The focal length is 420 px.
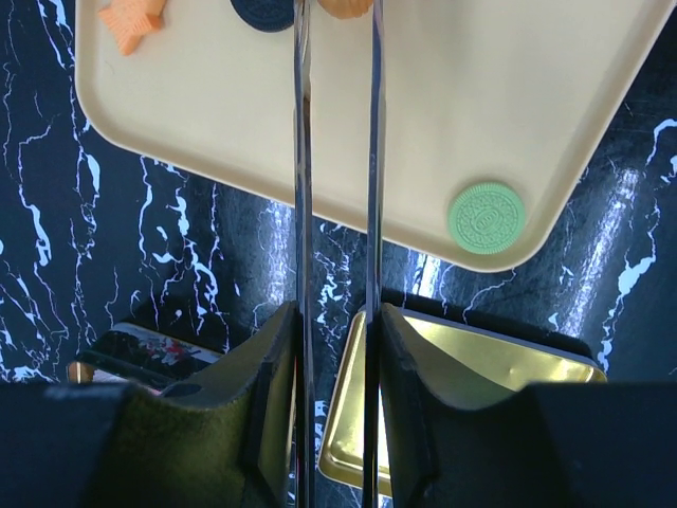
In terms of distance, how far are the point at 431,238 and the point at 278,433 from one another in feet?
0.63

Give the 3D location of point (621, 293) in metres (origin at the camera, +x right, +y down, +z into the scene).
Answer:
(0.177, 0.022, 0.260)

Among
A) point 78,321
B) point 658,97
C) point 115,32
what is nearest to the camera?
point 658,97

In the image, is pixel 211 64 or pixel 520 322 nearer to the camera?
pixel 211 64

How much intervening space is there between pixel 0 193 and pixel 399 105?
31.2 cm

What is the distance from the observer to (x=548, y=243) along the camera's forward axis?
25.7 centimetres

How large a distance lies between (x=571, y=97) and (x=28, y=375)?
50.3 centimetres

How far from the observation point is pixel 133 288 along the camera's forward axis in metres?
0.33

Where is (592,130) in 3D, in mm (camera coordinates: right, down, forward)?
(135, -69, 222)

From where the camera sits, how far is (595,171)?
0.24 meters

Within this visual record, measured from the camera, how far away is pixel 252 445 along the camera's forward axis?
67 mm

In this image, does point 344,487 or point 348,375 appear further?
point 344,487

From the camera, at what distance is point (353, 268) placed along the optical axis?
28.8cm

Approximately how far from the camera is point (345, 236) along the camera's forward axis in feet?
0.92

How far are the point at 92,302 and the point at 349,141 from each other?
10.11 inches

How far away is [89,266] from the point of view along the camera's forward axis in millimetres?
331

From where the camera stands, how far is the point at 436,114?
0.780ft

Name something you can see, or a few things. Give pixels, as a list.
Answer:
- orange cookie (344,5)
